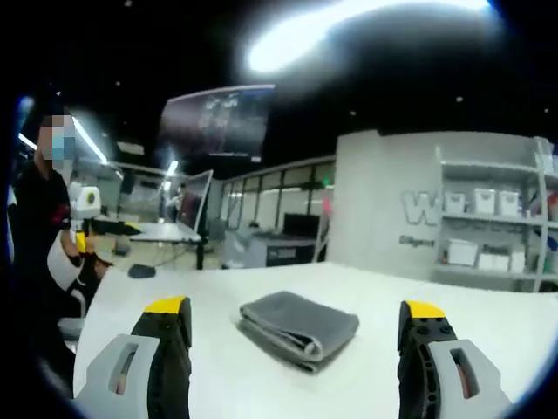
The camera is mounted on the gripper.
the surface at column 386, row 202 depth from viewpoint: 2456 mm.
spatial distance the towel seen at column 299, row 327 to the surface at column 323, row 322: 46 mm.
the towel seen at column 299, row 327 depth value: 260 mm.
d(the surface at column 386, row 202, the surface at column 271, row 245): 1750 mm.
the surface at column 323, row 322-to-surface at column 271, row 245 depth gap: 2018 mm.
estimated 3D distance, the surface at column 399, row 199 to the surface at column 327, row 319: 2567 mm.
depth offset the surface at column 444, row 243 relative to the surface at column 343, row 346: 1347 mm.
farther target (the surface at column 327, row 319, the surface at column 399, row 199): The surface at column 399, row 199.
